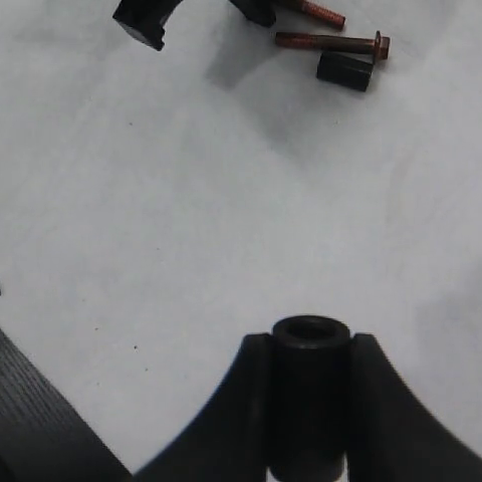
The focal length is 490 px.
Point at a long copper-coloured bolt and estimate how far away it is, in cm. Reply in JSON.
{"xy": [378, 45], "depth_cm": 30.7}
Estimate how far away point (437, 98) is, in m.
0.319
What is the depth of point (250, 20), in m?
0.321
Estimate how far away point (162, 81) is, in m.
0.312
